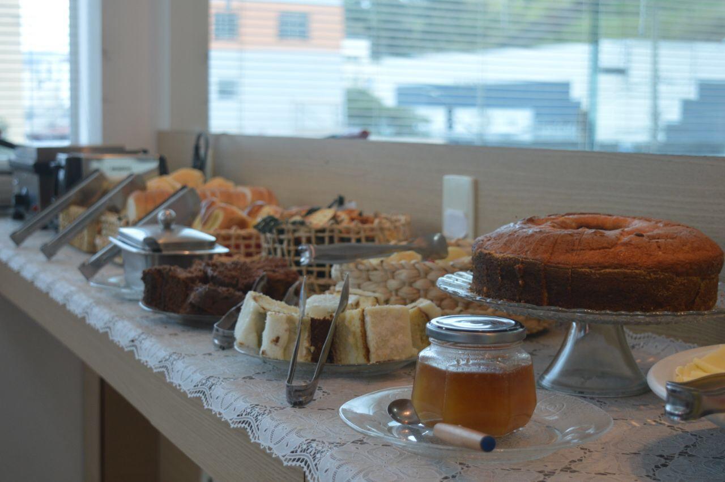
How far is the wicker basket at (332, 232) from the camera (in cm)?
126.9
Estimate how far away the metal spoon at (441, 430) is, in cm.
54.2
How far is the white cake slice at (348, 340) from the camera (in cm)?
82.5
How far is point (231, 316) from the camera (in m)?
0.96
